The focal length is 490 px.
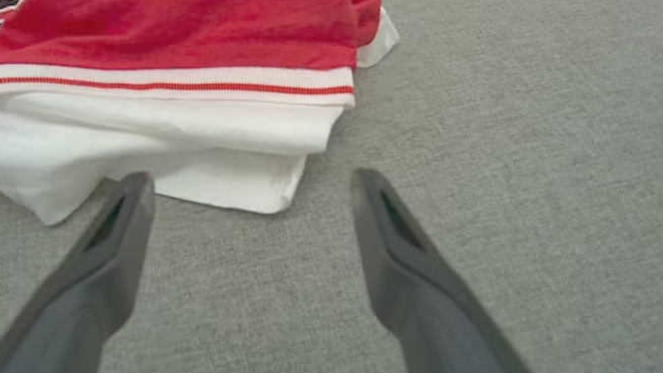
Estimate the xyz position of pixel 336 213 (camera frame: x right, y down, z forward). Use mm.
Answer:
(1, 10, 180)

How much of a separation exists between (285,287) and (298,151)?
0.046m

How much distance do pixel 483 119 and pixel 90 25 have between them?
0.534 feet

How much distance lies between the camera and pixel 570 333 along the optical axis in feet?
0.550

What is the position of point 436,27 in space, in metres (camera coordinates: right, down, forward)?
(0.051, -0.079, 0.252)

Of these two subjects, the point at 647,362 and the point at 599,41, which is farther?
the point at 599,41

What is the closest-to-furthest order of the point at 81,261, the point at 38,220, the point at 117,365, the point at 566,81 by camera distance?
the point at 81,261, the point at 117,365, the point at 38,220, the point at 566,81

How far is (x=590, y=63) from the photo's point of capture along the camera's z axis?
0.246 metres

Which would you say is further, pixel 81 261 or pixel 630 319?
pixel 630 319

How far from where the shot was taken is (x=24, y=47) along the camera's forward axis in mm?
166

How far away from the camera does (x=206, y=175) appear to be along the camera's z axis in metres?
0.173

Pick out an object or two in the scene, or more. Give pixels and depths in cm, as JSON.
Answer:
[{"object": "white sleeve", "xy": [153, 150], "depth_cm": 16.5}]

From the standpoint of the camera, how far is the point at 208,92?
0.171 metres

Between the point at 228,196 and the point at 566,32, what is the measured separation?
0.192 meters

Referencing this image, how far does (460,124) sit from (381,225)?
133mm

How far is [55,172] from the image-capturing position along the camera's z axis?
15.0cm

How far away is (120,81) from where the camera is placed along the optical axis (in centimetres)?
16.4

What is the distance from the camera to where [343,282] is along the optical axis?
16.5 cm
